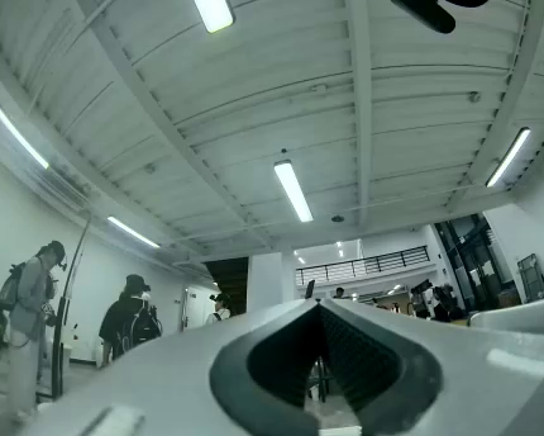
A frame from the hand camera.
<question>How far does the camera sit from the spot at pixel (376, 240)? Use a full sentence.</question>
<answer>From the viewpoint of this photo, the spot at pixel (376, 240) is 615 centimeters away.</answer>
<question>So how far away from us is the spot at pixel (487, 199) in this picture? Use a full sentence.</question>
<answer>The camera is separated from the spot at pixel (487, 199) by 237 centimeters.</answer>
<question>Quick one: depth of the spot at pixel (464, 213)? Use a full sentence.</question>
<answer>From the viewpoint of this photo, the spot at pixel (464, 213) is 255 centimeters away.</answer>
<question>Can you tell how far the spot at pixel (160, 103) is from the camera? Use a full sentence.</question>
<answer>The spot at pixel (160, 103) sits 160 centimeters from the camera.</answer>
<question>Compute the depth of the spot at pixel (285, 212) in camera coordinates. Use a full sentence.</question>
<answer>The range from the camera to the spot at pixel (285, 212) is 314 centimeters.</answer>
